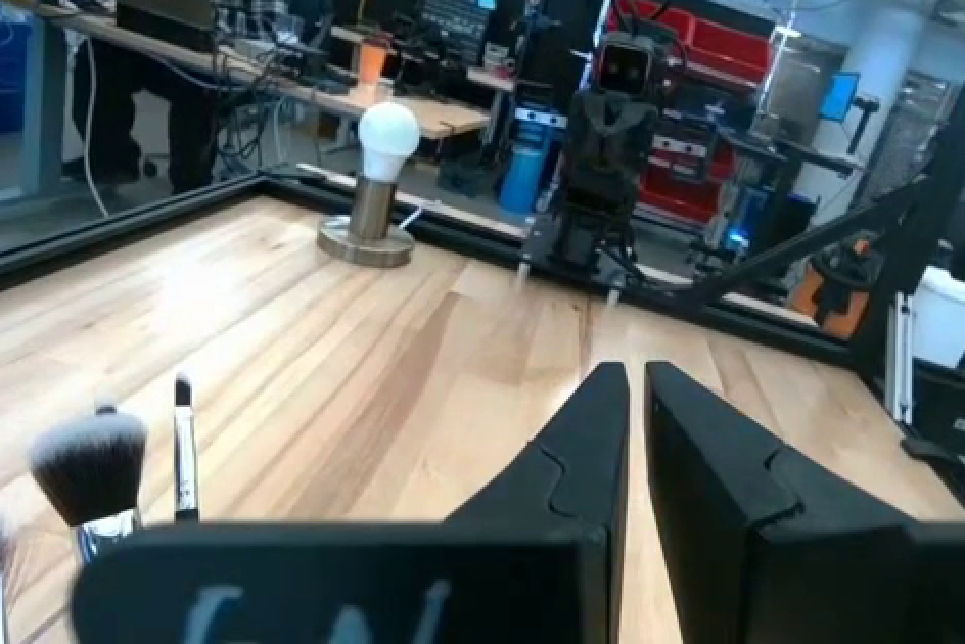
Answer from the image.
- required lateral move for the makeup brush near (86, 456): left
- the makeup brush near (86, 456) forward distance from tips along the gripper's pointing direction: 7 centimeters
